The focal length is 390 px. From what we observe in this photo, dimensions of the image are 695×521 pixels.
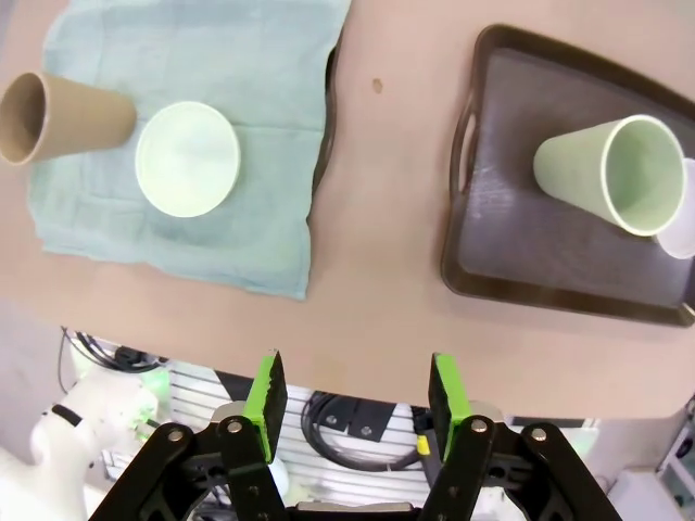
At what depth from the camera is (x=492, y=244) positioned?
403mm

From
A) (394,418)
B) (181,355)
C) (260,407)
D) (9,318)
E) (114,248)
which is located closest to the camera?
(260,407)

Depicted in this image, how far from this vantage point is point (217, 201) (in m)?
0.36

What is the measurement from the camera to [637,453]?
1.51 meters

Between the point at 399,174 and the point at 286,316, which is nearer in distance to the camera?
the point at 399,174

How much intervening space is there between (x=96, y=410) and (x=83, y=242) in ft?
0.97

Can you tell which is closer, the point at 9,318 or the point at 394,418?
the point at 394,418

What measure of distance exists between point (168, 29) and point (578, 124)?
46.9cm

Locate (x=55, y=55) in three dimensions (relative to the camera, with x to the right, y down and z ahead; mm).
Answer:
(-381, -277, 355)

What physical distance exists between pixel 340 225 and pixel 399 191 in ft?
0.23

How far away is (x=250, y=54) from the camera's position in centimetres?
36.4

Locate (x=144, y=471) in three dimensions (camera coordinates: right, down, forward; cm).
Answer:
(-5.1, 5.1, 8.1)

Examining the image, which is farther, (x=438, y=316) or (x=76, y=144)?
(x=438, y=316)

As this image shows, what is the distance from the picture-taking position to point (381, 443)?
2.143 ft

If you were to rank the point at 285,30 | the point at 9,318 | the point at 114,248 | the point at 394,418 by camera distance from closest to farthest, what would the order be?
the point at 285,30 → the point at 114,248 → the point at 394,418 → the point at 9,318

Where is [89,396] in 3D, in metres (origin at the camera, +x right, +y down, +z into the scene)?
(-0.438, 0.216, 0.542)

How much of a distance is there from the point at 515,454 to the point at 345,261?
33.6 centimetres

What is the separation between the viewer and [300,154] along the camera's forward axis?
380 mm

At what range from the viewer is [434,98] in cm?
37.2

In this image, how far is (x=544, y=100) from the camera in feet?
1.17

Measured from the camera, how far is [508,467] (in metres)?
0.10

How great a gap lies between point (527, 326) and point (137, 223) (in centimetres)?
46.9

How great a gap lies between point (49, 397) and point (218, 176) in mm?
2185
